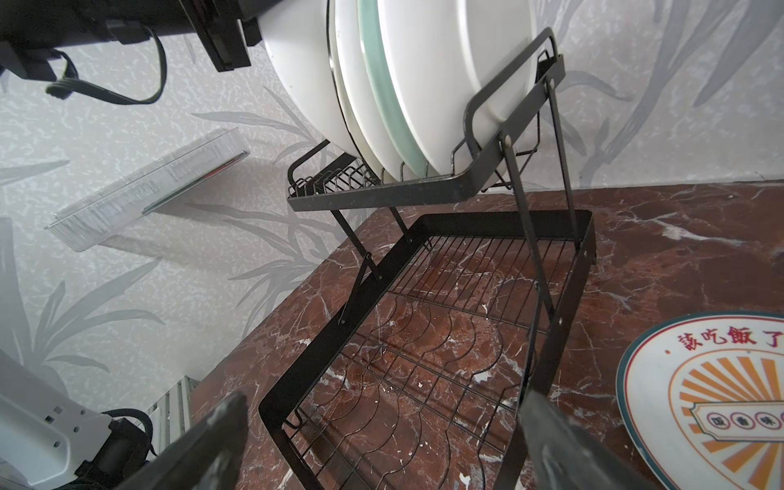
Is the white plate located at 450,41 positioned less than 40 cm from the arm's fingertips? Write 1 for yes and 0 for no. 1
